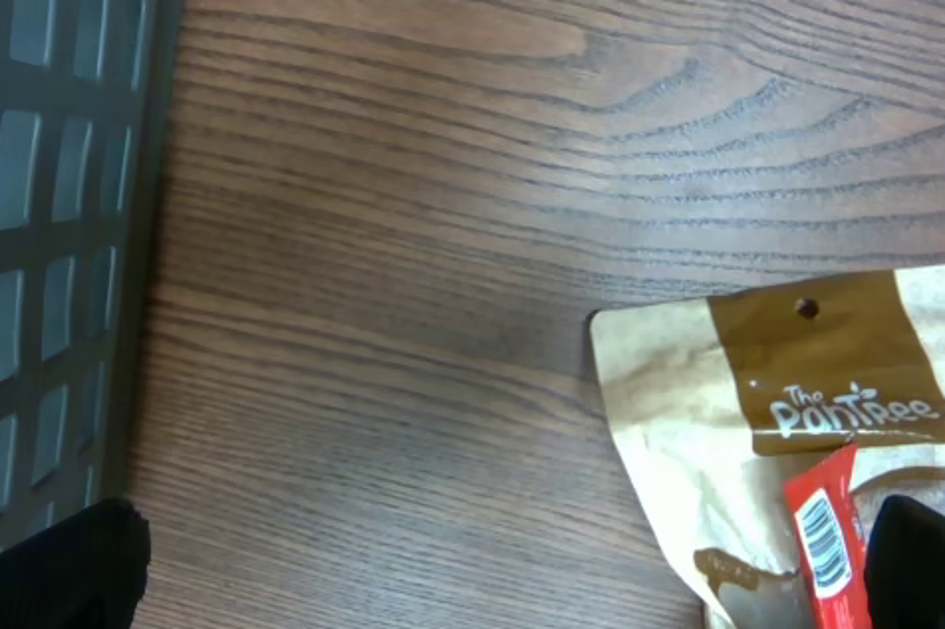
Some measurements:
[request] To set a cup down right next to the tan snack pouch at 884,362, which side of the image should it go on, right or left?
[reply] Right
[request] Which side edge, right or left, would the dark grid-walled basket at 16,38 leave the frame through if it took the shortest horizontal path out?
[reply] Left
